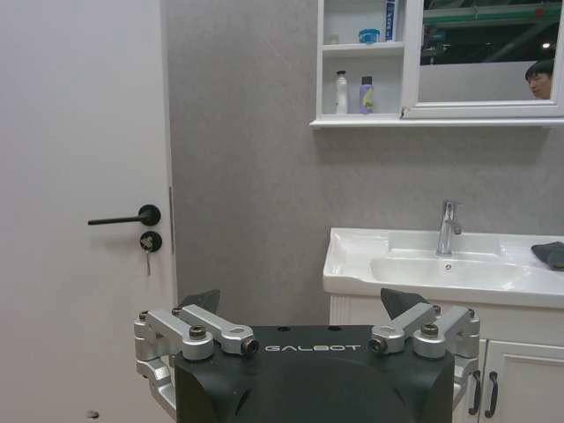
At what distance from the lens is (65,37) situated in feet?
2.146

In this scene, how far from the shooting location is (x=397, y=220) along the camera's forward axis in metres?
1.164

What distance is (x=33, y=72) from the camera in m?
0.668

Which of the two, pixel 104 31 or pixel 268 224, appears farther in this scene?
pixel 268 224

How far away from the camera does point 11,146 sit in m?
0.699

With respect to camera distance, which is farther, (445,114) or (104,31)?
(445,114)

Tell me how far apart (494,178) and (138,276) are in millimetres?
1069

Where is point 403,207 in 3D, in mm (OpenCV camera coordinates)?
(401, -27, 1154)

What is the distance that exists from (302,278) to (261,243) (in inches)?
7.76

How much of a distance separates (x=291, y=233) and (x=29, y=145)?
0.794m

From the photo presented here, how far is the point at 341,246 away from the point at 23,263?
86.1cm

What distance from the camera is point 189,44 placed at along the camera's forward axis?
3.900 ft

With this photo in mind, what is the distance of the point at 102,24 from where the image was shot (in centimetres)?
64.6

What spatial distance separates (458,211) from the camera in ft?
3.682

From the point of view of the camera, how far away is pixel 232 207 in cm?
125.3

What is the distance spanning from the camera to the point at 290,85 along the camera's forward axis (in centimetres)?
115.7

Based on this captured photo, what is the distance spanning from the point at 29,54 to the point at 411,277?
1092 millimetres

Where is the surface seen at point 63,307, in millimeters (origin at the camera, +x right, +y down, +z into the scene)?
(-486, 203, 759)

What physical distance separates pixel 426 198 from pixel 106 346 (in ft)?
3.302

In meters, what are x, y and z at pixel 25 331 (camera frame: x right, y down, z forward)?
(-0.582, 0.263, 0.771)

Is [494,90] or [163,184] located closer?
[163,184]
